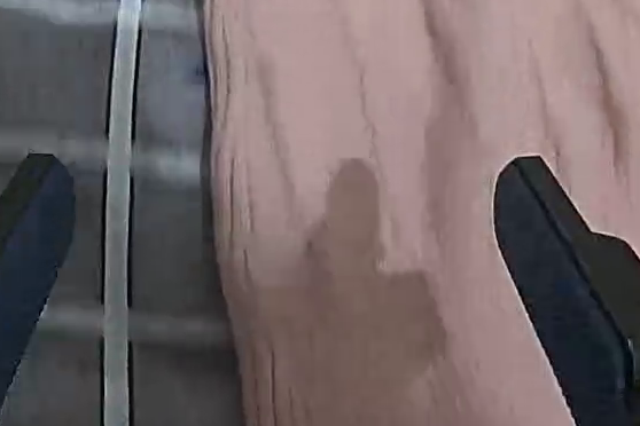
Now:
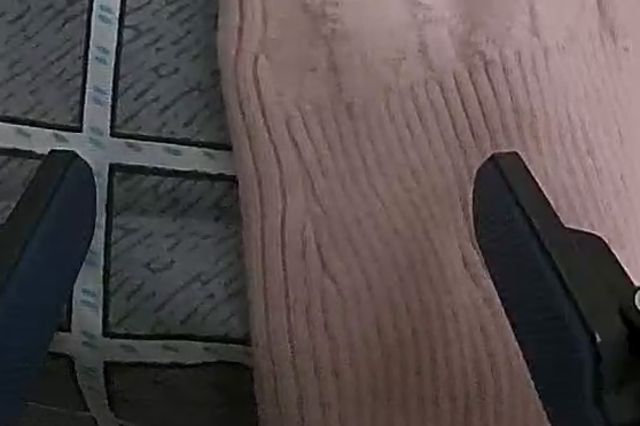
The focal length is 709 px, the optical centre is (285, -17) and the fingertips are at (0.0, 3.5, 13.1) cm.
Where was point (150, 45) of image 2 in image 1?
[156, 243]
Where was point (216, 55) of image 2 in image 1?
[212, 251]
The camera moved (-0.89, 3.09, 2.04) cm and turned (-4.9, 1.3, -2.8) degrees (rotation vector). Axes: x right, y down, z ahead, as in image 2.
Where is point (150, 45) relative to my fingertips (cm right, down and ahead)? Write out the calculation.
Same point in image 1: (156, 243)
Lens distortion: too large to triangulate
Estimated depth ≈ 13.7 cm
Right of the camera = (x - centre x) · depth / focal length = (150 - 285) · 13.7 / 709 = -2.6 cm
Down from the camera = (y - centre y) · depth / focal length = (45 - (-17)) · 13.7 / 709 = 1.2 cm
From the fingertips = (right, down, depth) - fingertips = (-2.6, 1.2, 13.7) - (0.0, 3.5, 13.1) = (-2.6, -2.3, 0.6) cm
Would closing now pinch that exact spot? no
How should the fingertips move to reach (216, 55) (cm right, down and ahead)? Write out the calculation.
Same point in image 1: (212, 251)
Lens distortion: too large to triangulate
Estimated depth ≈ 13.9 cm
Right of the camera = (x - centre x) · depth / focal length = (216 - 285) · 13.9 / 709 = -1.4 cm
Down from the camera = (y - centre y) · depth / focal length = (55 - (-17)) · 13.9 / 709 = 1.4 cm
From the fingertips = (right, down, depth) - fingertips = (-1.4, 1.4, 13.9) - (0.0, 3.5, 13.1) = (-1.4, -2.1, 0.8) cm
Would closing now pinch that exact spot? maybe
